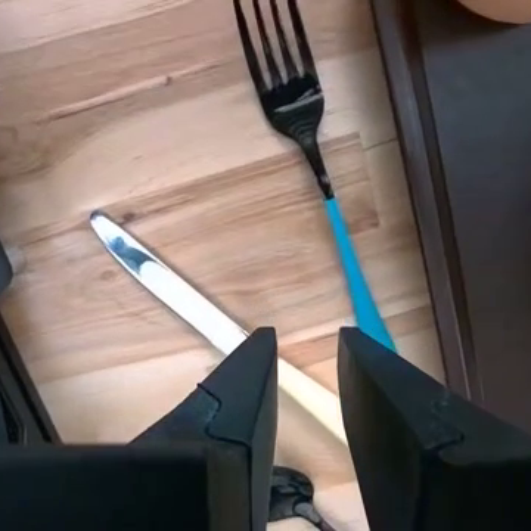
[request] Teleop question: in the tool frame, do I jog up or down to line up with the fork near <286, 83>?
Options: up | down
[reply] up
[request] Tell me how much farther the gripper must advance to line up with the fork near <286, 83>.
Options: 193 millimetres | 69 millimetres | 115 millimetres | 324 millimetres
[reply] 115 millimetres
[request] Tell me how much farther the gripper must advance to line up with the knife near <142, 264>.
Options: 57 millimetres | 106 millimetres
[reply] 106 millimetres
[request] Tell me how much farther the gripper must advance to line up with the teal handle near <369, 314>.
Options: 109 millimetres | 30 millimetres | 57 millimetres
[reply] 109 millimetres
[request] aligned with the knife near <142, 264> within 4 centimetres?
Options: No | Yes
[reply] No
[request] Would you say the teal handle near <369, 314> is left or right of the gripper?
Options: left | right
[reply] right
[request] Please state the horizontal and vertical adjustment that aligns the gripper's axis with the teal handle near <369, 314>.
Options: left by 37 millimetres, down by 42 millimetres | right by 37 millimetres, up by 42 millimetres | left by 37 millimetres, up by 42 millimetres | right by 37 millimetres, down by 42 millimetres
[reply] right by 37 millimetres, down by 42 millimetres
